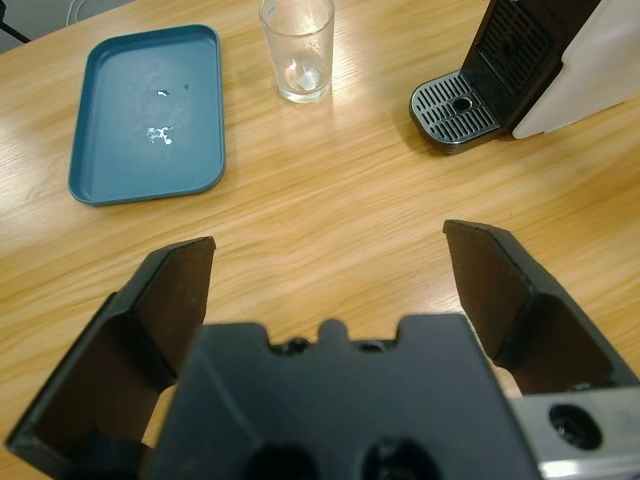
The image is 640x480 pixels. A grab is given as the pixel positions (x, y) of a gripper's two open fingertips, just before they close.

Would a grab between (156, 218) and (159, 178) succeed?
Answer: Yes

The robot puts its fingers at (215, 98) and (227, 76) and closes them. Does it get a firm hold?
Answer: No

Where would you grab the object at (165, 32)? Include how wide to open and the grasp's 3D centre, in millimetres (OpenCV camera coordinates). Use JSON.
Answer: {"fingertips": [[64, 133], [103, 124]], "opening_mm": 48, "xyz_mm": [-285, -153, 343]}

